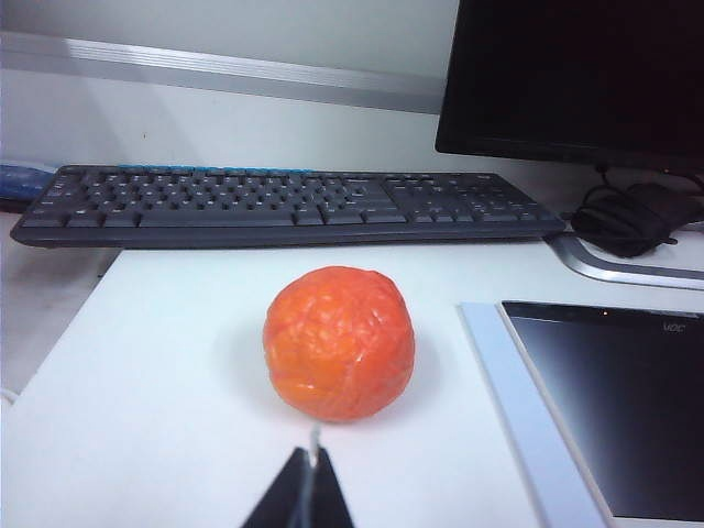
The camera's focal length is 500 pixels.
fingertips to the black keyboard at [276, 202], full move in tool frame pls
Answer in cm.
Move 6.6 centimeters to the left, 8.0 centimeters down and 33.2 centimeters forward.

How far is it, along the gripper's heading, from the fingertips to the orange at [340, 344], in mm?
109 millimeters forward.

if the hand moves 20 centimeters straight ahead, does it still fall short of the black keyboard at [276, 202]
Yep

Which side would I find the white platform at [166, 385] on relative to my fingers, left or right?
For the white platform at [166, 385], it's left.

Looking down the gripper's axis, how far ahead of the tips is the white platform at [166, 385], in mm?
130 millimeters forward.

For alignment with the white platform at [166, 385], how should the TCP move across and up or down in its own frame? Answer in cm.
Aligning the claw with the white platform at [166, 385] in the gripper's frame takes 9.2 centimeters to the left and 10.0 centimeters down.

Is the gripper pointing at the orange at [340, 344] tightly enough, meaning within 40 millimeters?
Nope

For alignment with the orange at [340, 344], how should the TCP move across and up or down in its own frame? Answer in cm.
The in-plane displacement from the gripper axis to the orange at [340, 344] amounts to 0.1 centimeters to the left and 5.7 centimeters down.

